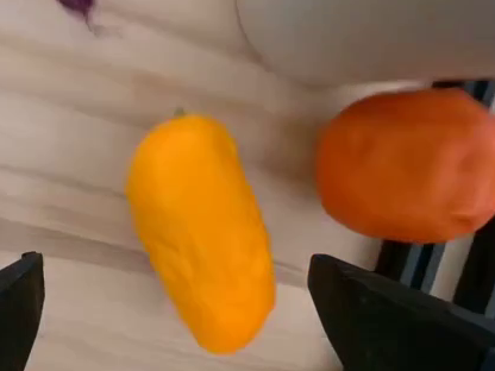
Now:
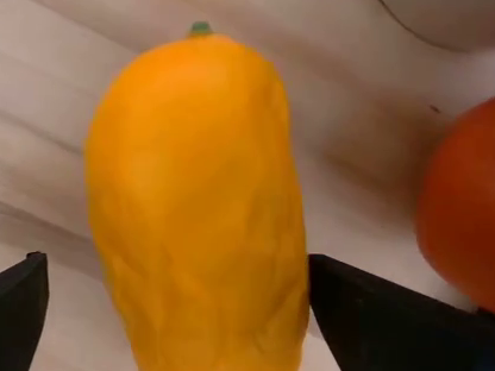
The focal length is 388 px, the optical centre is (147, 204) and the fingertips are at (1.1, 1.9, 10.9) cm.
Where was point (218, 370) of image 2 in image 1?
[227, 295]
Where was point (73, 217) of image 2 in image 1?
[108, 233]
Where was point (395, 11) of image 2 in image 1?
[275, 71]
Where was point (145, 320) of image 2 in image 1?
[181, 276]
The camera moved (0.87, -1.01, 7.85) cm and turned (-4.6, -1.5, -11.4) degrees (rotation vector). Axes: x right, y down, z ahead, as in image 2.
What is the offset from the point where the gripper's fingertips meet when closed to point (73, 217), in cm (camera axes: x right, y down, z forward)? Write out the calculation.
Match in image 1: (108, 233)
Lens distortion: small
Corrected for the turn = (108, 233) rotated by (4.6, 1.5, 11.4) degrees = (116, 195)
Parallax in x = 116 − 73 = 43 px
Pixels from centre = 116 − 147 = -31 px
Depth = (focal length × move right − pixels from centre × move ahead) ÷ parallax = (388 × 0.87 − (-31) × 7.85) ÷ 43 = (337.56 − (-243.35)) ÷ 43 = 580.91 ÷ 43 = 13.5 cm
Right of the camera = (x − centre x) × depth ÷ focal length = (73 − 147) × 13.5 ÷ 388 = -2.6 cm
Down from the camera = (y − centre y) × depth ÷ focal length = (217 − 204) × 13.5 ÷ 388 = 0.5 cm
From the fingertips = (right, down, depth) − fingertips = (-2.6, 0.5, 13.5) − (1.1, 1.9, 10.9) = (-3.7, -1.4, 2.6) cm
If I closed now, would that point be between the fingertips? no
